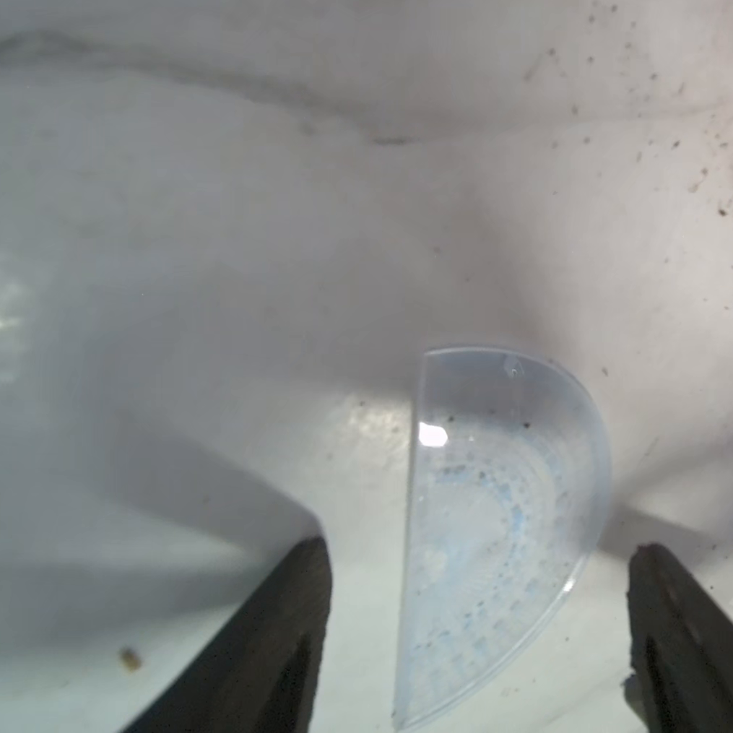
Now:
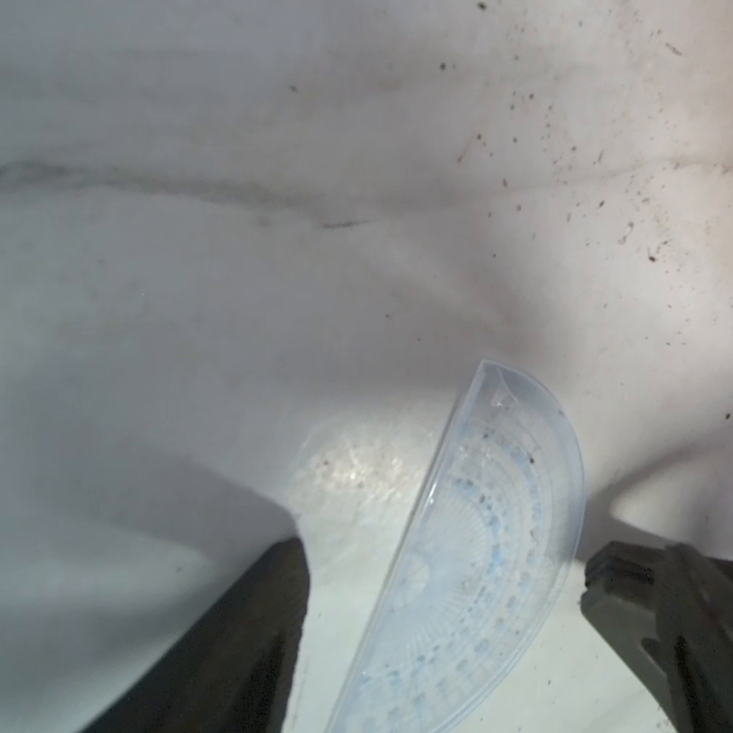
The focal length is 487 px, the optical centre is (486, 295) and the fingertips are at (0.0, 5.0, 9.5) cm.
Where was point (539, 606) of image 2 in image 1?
[557, 592]
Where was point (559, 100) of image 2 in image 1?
[644, 16]
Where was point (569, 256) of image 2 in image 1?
[635, 201]
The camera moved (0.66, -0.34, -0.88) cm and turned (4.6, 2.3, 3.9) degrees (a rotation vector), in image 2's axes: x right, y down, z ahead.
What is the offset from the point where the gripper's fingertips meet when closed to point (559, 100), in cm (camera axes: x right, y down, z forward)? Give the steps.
Same point in image 1: (644, 16)
Lens distortion: small
Corrected for the turn = (644, 16) rotated by (-4.6, -2.3, -3.9) degrees = (600, 60)
Disparity in x = 600 - 559 = 41 px
Pixels from centre = 600 - 486 = 114 px
Depth = (focal length · move right - pixels from centre · move ahead) / disparity = (487 · 0.66 - 114 · (-0.88)) / 41 = (321.42 - (-100.32)) / 41 = 421.74 / 41 = 10.3 cm
Right of the camera ≈ 1.5 cm
Down from the camera ≈ -3.9 cm
From the fingertips = (right, down, depth) - fingertips = (1.5, -3.9, 10.3) - (0.0, 5.0, 9.5) = (1.5, -8.9, 0.8) cm
Between the fingers? no
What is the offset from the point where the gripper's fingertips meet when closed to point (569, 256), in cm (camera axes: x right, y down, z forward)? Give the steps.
Same point in image 1: (635, 201)
Lens distortion: small
Corrected for the turn = (635, 201) rotated by (-4.6, -2.3, -3.9) degrees = (607, 233)
Disparity in x = 607 - 569 = 38 px
Pixels from centre = 607 - 486 = 121 px
Depth = (focal length · move right - pixels from centre · move ahead) / disparity = (487 · 0.66 - 121 · (-0.88)) / 38 = (321.42 - (-106.48)) / 38 = 427.9 / 38 = 11.3 cm
Right of the camera = (x - centre x) · depth / focal length = (569 - 486) · 11.3 / 487 = 1.9 cm
Down from the camera = (y - centre y) · depth / focal length = (256 - 295) · 11.3 / 487 = -0.9 cm
From the fingertips = (right, down, depth) - fingertips = (1.9, -0.9, 11.3) - (0.0, 5.0, 9.5) = (1.9, -5.9, 1.8) cm
Between the fingers? no
